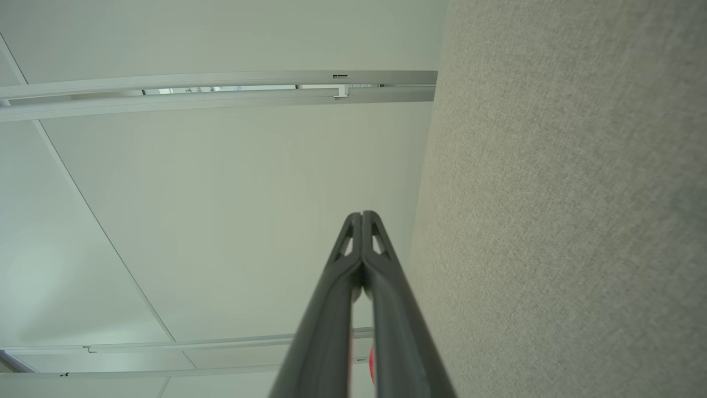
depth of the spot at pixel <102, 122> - 60.6 centimeters
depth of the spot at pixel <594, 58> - 13.4 centimeters
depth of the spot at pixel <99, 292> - 86.2 centimeters
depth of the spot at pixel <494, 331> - 23.0 centimeters
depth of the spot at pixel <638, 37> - 11.2 centimeters
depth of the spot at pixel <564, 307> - 15.5 centimeters
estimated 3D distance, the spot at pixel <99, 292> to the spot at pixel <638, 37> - 127.5 centimeters
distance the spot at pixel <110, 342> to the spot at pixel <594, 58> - 147.6 centimeters
